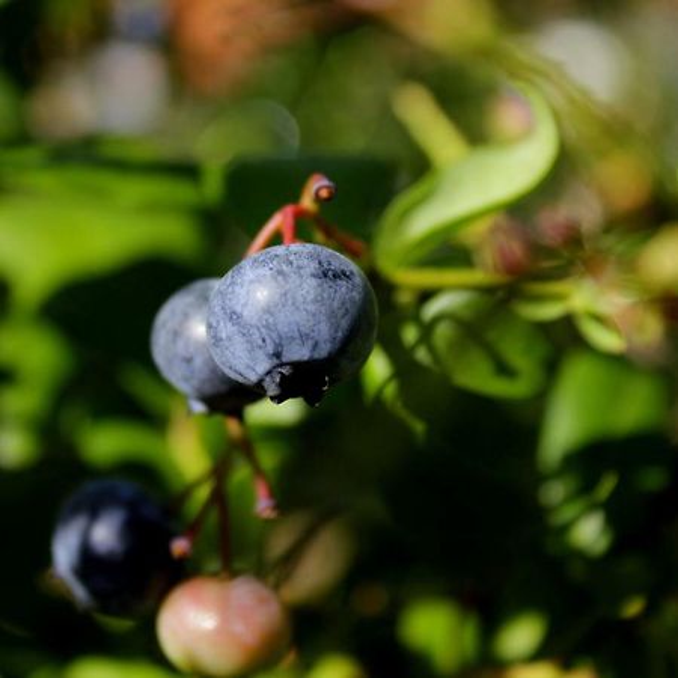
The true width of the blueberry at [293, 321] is 0.012 m.
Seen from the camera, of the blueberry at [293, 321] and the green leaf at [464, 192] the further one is the green leaf.
